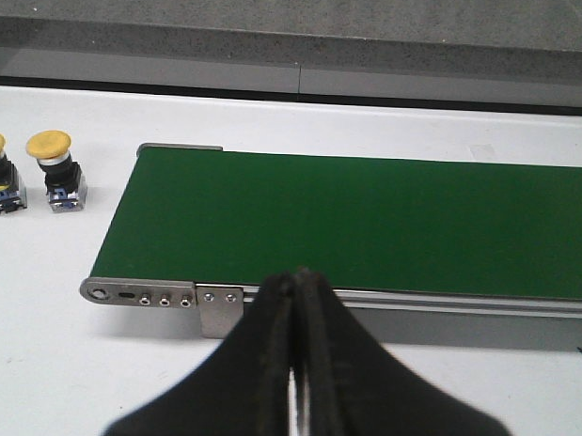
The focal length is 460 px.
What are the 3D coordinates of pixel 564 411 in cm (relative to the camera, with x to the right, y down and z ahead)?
(20.5, 14.4, 35.4)

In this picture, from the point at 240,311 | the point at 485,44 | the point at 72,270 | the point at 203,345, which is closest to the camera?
the point at 240,311

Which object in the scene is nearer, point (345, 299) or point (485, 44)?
point (345, 299)

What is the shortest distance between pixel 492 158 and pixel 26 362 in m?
0.517

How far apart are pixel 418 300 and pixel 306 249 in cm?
9.0

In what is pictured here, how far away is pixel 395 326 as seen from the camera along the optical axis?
395 millimetres

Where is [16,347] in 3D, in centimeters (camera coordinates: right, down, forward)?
(-21.2, 10.0, 36.3)

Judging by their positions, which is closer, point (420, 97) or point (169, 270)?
point (169, 270)

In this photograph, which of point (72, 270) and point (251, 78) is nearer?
point (72, 270)

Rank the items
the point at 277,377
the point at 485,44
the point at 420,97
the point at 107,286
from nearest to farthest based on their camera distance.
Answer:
the point at 277,377 → the point at 107,286 → the point at 485,44 → the point at 420,97

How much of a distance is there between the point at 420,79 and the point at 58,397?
0.518 m

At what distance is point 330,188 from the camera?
0.405 metres

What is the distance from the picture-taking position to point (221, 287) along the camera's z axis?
0.331 metres

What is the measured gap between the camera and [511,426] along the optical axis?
1.129ft

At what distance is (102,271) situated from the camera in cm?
33.3

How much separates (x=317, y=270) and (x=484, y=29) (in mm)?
424

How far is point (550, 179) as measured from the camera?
0.424 m

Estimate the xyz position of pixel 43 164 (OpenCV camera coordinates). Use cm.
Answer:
(-22.4, -4.8, 41.9)

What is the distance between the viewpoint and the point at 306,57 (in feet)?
1.866

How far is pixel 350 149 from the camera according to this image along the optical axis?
1.818 ft

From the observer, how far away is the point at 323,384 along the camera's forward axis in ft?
0.245

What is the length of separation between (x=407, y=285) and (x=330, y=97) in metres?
0.353

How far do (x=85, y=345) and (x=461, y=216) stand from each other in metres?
0.320
